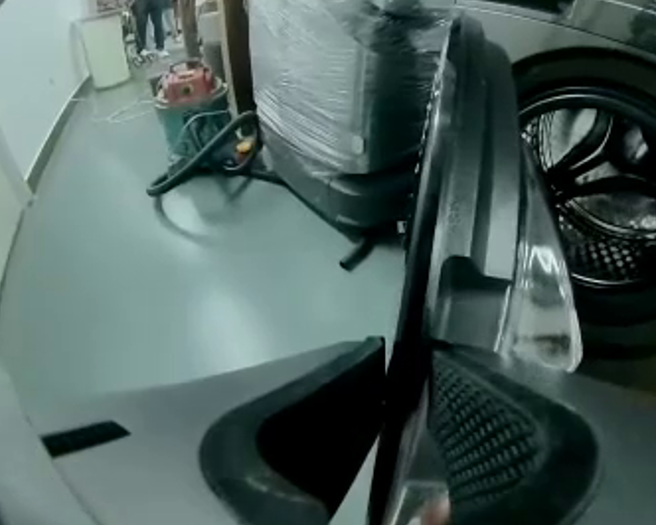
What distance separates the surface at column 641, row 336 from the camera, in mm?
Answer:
Somewhere near 302 millimeters.
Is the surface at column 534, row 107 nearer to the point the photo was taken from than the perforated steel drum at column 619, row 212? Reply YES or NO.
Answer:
YES
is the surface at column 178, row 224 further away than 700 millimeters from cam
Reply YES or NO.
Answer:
YES
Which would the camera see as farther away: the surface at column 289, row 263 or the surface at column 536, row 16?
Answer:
The surface at column 289, row 263, it's more distant.
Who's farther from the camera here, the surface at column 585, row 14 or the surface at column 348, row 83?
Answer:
That would be the surface at column 348, row 83.
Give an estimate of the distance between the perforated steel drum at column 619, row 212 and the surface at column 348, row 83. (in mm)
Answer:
803 millimeters
